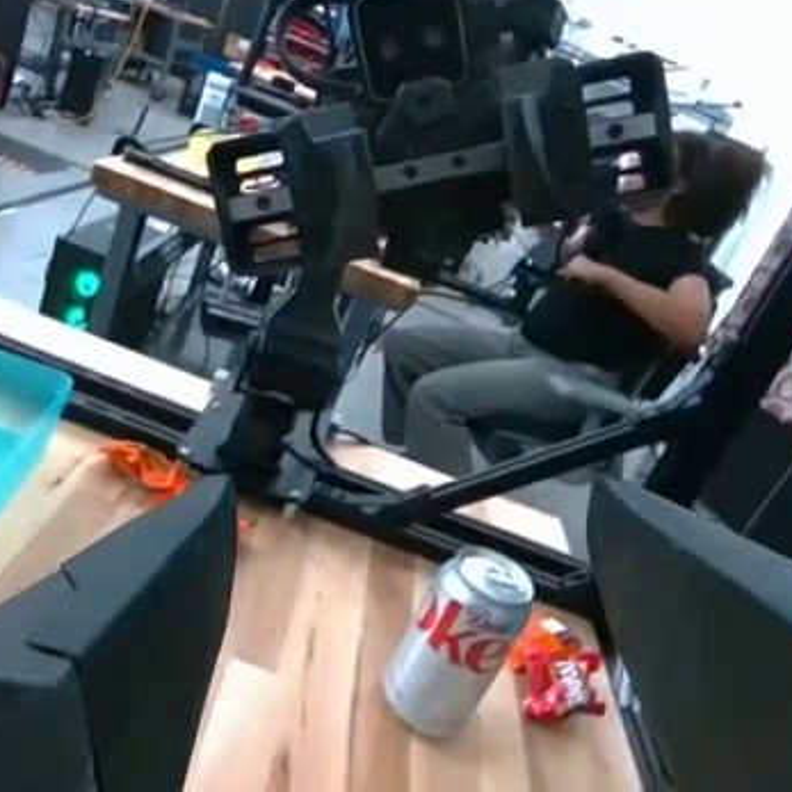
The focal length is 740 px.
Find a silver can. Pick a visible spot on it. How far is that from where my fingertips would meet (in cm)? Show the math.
Where the fingertips would meet: pixel (422, 516), depth ≈ 11.0 cm
Silver can: pixel (473, 612), depth ≈ 46.7 cm
Forward = object depth − fingertip depth = 46.7 − 11.0 = 35.7 cm
Right of the fingertips ≈ 6.6 cm
Down from the fingertips ≈ 12.3 cm
Distance = √(forward² + right² + down²) = √(35.7² + 6.6² + 12.3²) = 38.3 cm
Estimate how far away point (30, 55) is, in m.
5.36
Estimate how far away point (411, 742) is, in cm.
49.8
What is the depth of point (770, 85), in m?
4.25
